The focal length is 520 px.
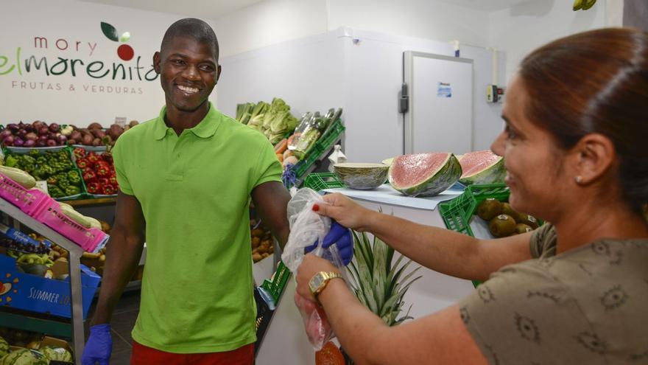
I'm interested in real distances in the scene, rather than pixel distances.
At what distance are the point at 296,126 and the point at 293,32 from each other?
3.80ft

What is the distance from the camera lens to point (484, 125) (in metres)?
6.54

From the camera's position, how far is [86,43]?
611 cm

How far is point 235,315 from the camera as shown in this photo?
1.78 metres

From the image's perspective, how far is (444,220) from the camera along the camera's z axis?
2.10 metres

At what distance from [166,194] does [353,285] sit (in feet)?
3.20

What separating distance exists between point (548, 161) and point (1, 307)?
309 cm

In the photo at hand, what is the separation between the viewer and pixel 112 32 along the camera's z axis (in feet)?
20.6

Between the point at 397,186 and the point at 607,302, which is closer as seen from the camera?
the point at 607,302

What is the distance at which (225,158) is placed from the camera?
5.77ft

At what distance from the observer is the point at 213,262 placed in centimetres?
175

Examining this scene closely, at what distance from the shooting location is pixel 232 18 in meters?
6.71

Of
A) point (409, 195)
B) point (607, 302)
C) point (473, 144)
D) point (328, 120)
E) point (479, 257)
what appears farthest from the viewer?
point (473, 144)

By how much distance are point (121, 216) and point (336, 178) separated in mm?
1284

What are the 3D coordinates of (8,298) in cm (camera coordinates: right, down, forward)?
(-176, 65, 289)

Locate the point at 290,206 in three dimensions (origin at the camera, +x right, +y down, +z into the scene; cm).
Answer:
(-11, 8, 167)

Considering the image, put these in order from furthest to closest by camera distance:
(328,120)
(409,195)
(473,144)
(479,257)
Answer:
(473,144) > (328,120) > (409,195) > (479,257)

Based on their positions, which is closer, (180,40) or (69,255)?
(180,40)

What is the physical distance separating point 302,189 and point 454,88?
182 inches

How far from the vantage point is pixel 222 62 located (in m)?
6.73

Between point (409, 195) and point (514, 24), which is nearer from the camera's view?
point (409, 195)

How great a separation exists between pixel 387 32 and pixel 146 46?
3.08 meters

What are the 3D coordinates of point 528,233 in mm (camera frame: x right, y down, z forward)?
(503, 125, 1271)
